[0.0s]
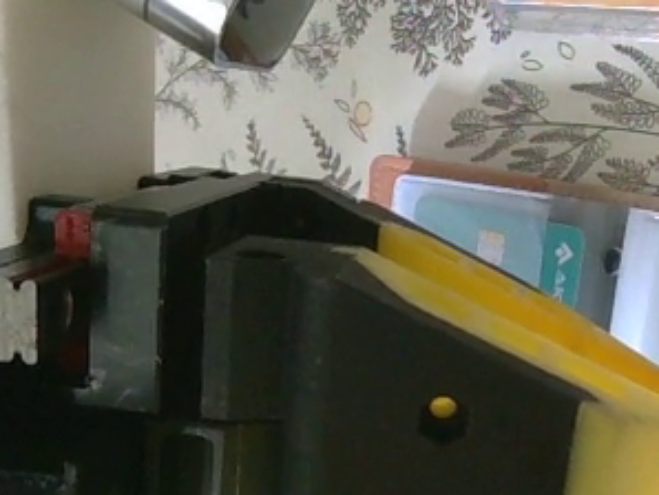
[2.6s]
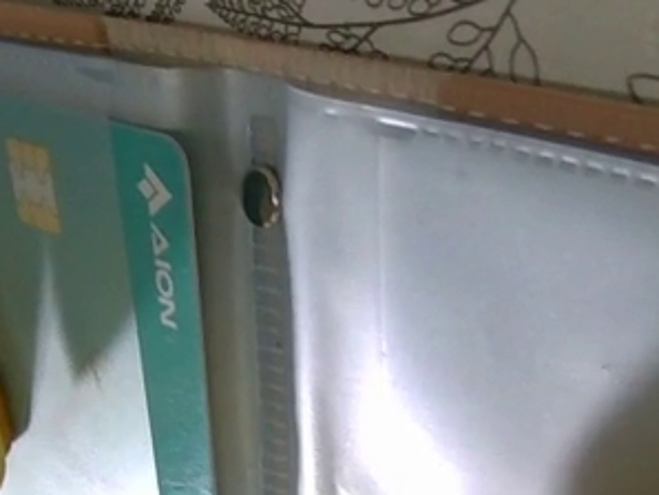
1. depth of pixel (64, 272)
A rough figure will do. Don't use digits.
Eleven centimetres
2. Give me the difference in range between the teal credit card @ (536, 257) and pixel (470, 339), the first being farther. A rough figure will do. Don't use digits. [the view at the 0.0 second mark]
Ten centimetres
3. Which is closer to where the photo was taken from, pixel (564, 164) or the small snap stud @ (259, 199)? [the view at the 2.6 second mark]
Pixel (564, 164)
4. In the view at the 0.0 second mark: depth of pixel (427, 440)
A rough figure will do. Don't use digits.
Ten centimetres
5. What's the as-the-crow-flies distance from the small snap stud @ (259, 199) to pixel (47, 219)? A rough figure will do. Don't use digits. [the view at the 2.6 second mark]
Three centimetres
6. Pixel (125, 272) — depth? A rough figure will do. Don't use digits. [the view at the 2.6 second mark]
Eleven centimetres
